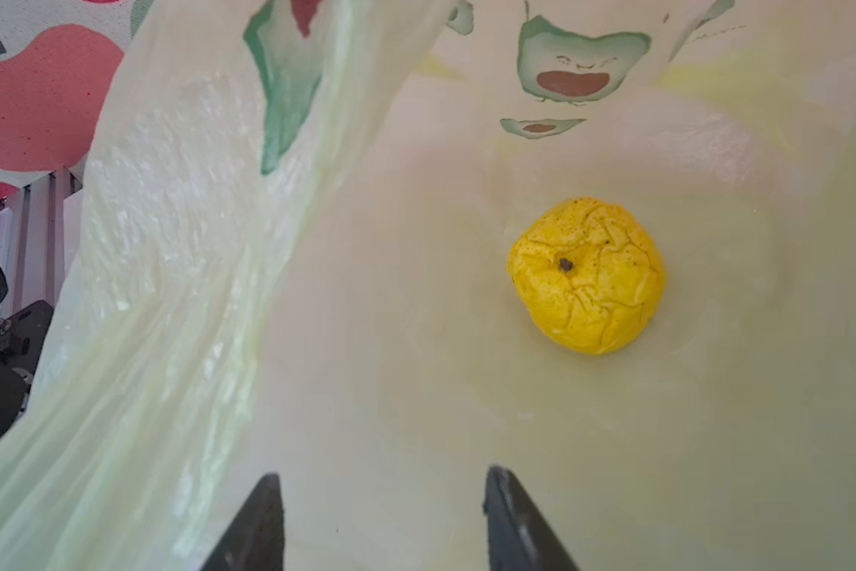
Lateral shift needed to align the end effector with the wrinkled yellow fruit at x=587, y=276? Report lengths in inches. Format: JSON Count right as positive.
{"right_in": 3.8}

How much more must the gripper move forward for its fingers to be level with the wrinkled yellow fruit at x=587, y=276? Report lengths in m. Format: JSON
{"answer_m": 0.135}

